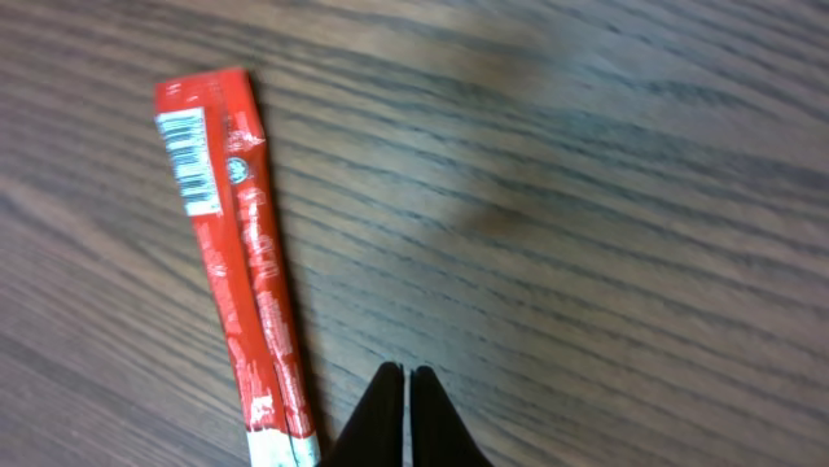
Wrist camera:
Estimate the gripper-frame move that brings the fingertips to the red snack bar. 6.3 centimetres to the left, 5.3 centimetres up, 5.9 centimetres forward
